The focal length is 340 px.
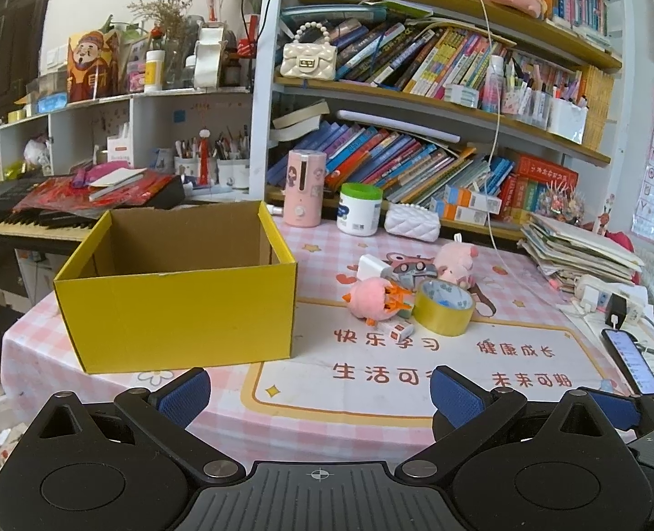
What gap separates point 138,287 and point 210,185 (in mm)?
761

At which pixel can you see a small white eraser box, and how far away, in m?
(398, 331), 0.422 m

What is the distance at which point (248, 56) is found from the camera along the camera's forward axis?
2.569ft

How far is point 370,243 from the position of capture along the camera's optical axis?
2.387 ft

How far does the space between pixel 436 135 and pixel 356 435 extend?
0.748 m

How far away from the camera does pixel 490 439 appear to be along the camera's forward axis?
68 millimetres

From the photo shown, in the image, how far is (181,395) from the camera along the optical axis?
0.357 ft

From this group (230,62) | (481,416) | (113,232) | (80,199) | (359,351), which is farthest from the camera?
(230,62)

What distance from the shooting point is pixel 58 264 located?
3.418 feet

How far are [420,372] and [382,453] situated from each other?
0.393 feet

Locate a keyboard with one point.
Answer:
(16, 215)

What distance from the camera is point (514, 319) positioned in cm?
50.6

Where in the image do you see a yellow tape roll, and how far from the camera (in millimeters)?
(444, 307), 438 millimeters

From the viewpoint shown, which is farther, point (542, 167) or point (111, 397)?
point (542, 167)

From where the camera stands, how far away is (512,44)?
0.647 metres

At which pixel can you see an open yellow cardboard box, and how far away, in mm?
[175,320], 310 mm

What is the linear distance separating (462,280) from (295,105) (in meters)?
0.647

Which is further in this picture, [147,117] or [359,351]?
[147,117]

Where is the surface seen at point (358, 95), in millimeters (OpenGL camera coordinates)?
(82, 446, -807)

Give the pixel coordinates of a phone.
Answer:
[631,361]

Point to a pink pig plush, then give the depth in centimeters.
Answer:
(455, 258), 54.7 centimeters

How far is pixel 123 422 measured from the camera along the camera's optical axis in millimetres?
75

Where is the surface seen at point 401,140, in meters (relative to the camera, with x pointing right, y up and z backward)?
(0.192, 0.327, -0.824)
